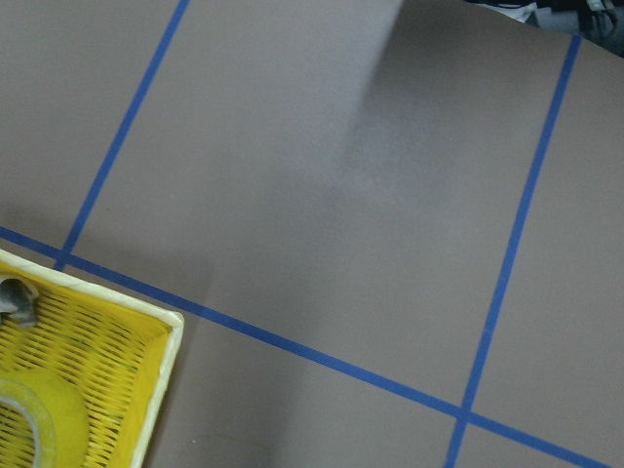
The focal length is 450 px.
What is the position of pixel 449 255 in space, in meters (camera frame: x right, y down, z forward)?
(0.131, 0.022, 0.429)

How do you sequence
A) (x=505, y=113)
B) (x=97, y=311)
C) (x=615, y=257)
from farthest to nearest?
(x=505, y=113)
(x=615, y=257)
(x=97, y=311)

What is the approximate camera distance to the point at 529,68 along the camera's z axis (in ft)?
1.56

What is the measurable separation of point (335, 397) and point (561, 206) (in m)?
0.28

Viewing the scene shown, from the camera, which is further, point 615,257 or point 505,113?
point 505,113

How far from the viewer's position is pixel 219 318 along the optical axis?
0.41 m

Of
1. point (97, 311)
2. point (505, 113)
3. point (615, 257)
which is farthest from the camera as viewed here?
point (505, 113)

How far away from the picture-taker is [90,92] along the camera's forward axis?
0.47 m

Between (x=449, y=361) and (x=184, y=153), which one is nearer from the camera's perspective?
(x=449, y=361)

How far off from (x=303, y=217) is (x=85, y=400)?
9.99 inches

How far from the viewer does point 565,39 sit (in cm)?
48.3

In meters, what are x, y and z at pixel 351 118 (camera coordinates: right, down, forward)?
(0.040, -0.117, 0.461)

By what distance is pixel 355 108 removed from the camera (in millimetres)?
464

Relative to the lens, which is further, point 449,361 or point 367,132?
point 367,132

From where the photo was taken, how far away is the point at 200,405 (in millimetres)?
395

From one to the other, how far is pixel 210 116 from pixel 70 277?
0.21 m

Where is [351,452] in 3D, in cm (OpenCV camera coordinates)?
(3.4, 19.1, 38.9)

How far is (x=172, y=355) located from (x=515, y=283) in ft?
1.02

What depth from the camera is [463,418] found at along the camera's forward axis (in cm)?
39.6

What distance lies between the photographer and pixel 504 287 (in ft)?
1.39

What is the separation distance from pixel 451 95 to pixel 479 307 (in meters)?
0.22

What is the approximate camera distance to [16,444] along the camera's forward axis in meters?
0.39

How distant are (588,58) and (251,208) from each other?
39.1cm
